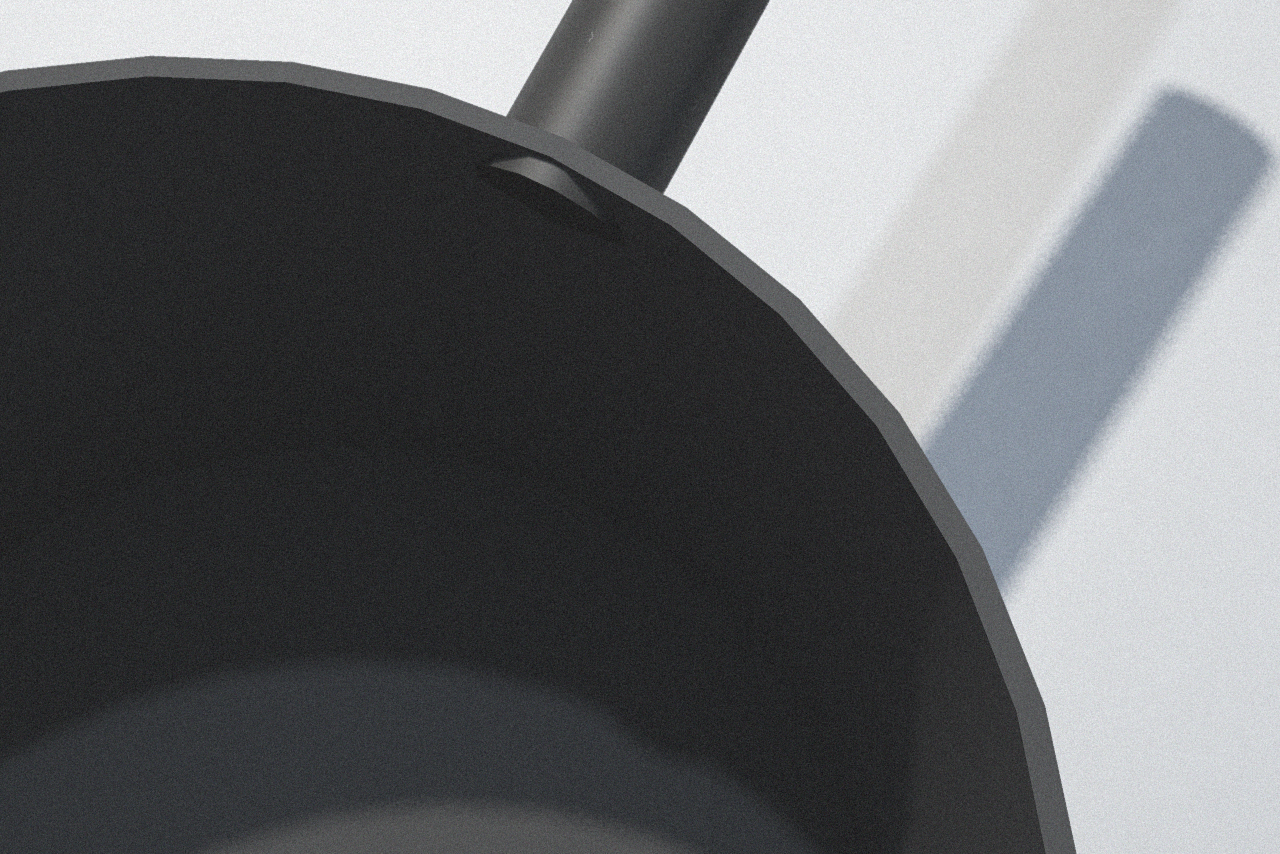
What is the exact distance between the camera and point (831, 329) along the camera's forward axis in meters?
0.31

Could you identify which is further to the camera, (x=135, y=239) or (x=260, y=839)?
(x=260, y=839)

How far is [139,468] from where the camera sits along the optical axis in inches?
11.32

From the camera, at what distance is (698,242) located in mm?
183

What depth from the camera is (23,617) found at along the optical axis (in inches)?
11.13

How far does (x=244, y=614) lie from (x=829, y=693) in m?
0.10

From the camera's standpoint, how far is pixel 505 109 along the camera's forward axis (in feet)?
1.07

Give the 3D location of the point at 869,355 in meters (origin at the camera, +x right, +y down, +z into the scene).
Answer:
(0.044, -0.014, 0.304)

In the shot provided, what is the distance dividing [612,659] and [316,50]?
0.14 metres

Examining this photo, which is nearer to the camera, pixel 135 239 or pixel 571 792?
pixel 135 239

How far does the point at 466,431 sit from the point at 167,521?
5.8cm

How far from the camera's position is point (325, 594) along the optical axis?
0.930 feet

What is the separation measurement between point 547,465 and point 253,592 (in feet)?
0.19

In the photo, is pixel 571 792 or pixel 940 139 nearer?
pixel 571 792

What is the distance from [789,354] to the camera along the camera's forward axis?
0.604ft

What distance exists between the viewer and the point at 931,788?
0.673 feet

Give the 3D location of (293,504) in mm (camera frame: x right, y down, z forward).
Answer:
(-63, 14, 290)

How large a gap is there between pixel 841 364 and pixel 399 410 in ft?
0.39

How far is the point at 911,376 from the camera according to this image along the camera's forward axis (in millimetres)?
302

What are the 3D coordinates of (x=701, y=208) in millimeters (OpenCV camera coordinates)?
(12, -43, 317)

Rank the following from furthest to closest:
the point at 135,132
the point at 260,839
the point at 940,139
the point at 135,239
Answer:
the point at 940,139 > the point at 260,839 > the point at 135,239 > the point at 135,132

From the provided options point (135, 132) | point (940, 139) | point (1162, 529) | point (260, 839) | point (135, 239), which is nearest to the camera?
point (135, 132)

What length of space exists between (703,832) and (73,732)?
109 mm
